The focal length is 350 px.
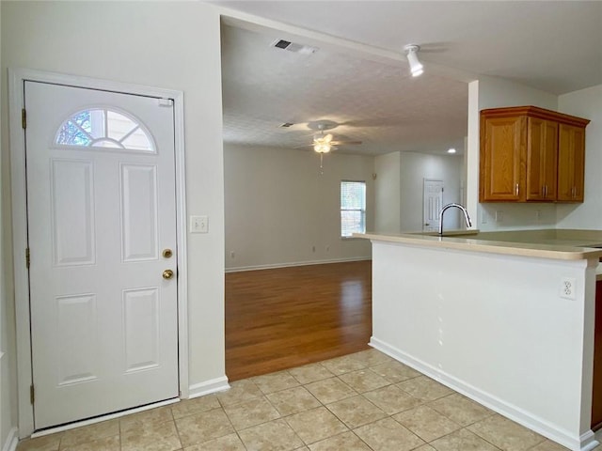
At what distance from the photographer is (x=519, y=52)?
3.06 meters

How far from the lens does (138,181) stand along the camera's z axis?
2.15m

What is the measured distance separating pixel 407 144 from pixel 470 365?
5696 mm

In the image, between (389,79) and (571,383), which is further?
(389,79)

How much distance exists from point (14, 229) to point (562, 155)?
4.92m

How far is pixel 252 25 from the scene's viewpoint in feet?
8.29

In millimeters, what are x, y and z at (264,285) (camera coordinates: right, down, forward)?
(-620, 1023, 5938)

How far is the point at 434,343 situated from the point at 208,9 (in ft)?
9.36

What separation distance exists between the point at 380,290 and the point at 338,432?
4.47ft

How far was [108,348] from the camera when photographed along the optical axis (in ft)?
6.96

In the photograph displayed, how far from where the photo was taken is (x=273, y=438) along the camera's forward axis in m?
1.93

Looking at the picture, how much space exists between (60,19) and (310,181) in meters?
6.21

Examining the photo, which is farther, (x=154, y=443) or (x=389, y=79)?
(x=389, y=79)

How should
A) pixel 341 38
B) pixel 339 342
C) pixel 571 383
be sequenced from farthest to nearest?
pixel 339 342
pixel 341 38
pixel 571 383

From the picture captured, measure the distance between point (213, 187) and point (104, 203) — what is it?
0.66 m

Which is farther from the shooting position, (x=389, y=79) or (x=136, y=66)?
(x=389, y=79)

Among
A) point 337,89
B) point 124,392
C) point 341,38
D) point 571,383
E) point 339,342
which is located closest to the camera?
point 571,383

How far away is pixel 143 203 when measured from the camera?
85.5 inches

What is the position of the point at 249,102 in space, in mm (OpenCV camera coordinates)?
(-660, -1580, 4461)

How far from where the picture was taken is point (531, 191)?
141 inches

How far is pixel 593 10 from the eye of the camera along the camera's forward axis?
242 cm

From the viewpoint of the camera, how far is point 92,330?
208 cm

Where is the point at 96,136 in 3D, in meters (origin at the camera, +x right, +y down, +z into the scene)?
(-1.20, -0.52, 2.04)
